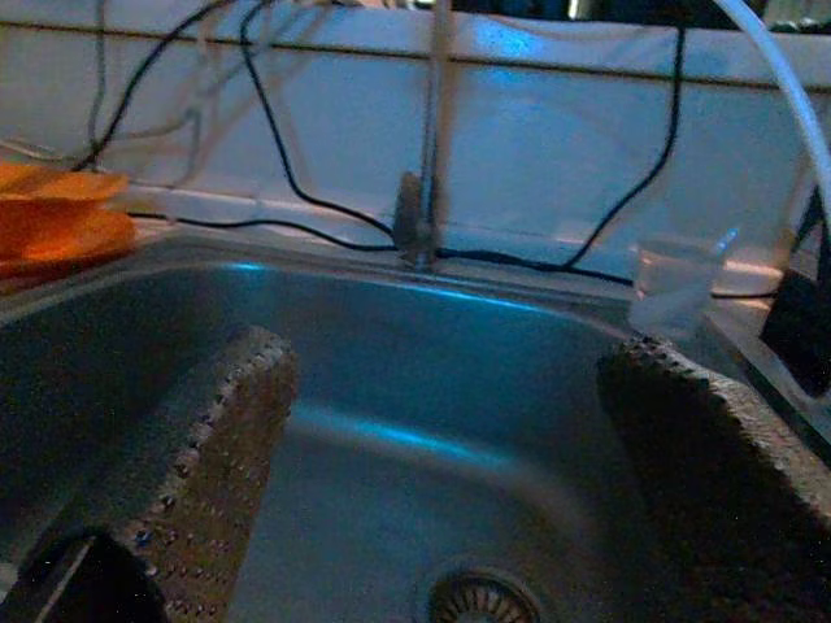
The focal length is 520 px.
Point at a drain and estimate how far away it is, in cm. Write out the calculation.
Location: (465, 597)
Endpoints: (430, 597), (527, 597)
Apparent size = 527 - 430 = 97 px
Real size ≈ 7.3 cm
Depth = focal length × real size / apparent size = 520 × 7.3 / 97 = 39.1 cm
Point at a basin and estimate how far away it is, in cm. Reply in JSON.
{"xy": [451, 460], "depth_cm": 48.7}
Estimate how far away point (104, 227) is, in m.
0.487
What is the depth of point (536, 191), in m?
0.516
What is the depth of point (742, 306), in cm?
47.0
